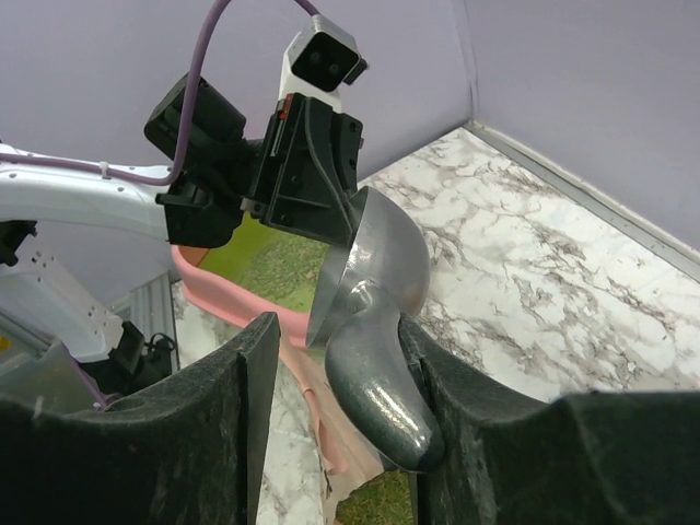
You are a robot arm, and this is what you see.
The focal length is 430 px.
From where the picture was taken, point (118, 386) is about 63.0 cm away.
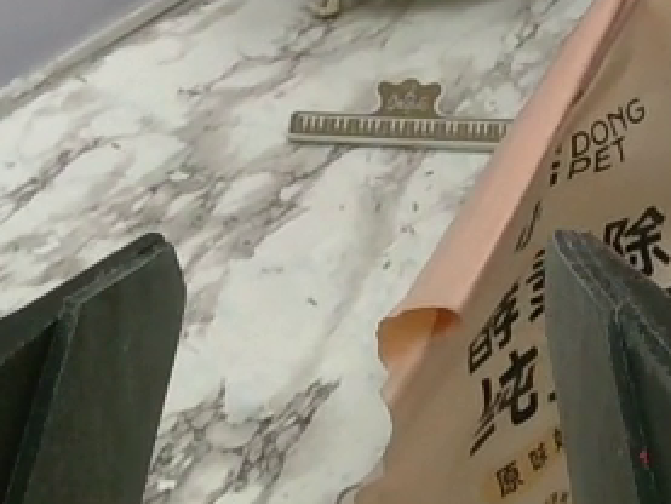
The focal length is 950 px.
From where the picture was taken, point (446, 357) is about 23.5 cm away.
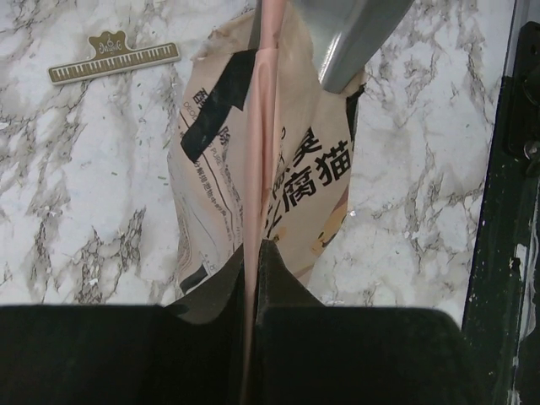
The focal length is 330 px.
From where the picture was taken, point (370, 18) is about 17.4 cm away.
